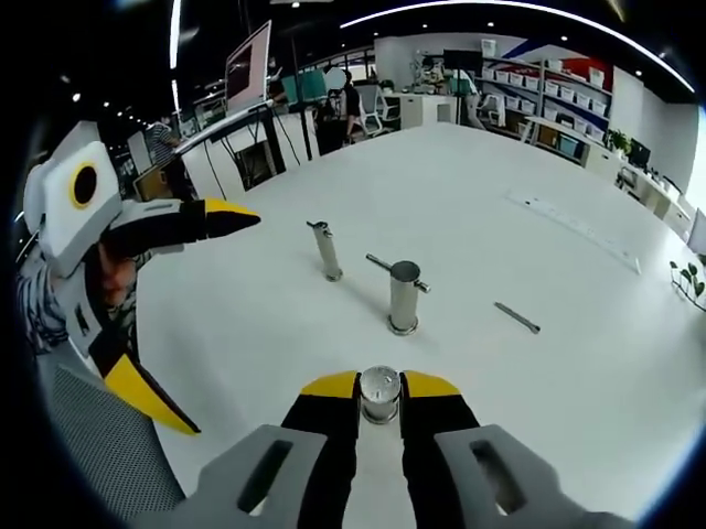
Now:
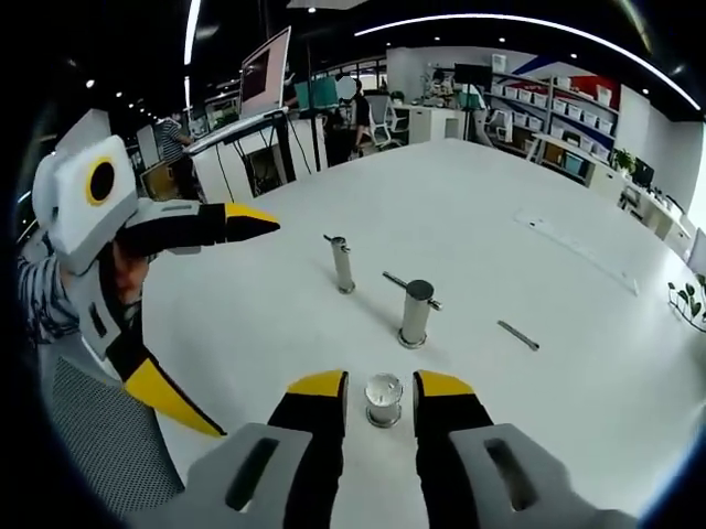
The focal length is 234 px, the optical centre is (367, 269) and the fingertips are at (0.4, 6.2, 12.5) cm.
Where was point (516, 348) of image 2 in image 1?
[514, 331]
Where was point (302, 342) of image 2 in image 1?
[290, 334]
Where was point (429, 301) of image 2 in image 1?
[416, 283]
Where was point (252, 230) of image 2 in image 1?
[233, 225]
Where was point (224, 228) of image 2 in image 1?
[205, 224]
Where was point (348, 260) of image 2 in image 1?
[332, 246]
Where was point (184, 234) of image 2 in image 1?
[167, 232]
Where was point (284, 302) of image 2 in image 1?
[270, 294]
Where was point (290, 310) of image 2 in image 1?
[277, 301]
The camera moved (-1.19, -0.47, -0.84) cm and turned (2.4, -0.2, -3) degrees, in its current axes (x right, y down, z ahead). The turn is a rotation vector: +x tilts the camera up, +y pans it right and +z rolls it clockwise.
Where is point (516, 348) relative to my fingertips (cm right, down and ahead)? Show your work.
In image 1: (514, 331)
Lens distortion: too large to triangulate
Depth by eye ≈ 18.0 cm
Right of the camera ≈ 14.2 cm
Down from the camera ≈ 7.5 cm
From the fingertips = (right, down, depth) - fingertips = (14.2, 7.5, 18.0) - (0.4, 6.2, 12.5) = (13.8, 1.3, 5.5) cm
If I closed now, would that point be between the fingertips? no
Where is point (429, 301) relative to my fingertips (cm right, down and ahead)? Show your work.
In image 1: (416, 283)
Lens distortion: too large to triangulate
Depth by eye ≈ 15.4 cm
Right of the camera ≈ 4.2 cm
Down from the camera ≈ 2.2 cm
From the fingertips = (right, down, depth) - fingertips = (4.2, 2.2, 15.4) - (0.4, 6.2, 12.5) = (3.8, -4.0, 2.9) cm
If I closed now, would that point be between the fingertips? no
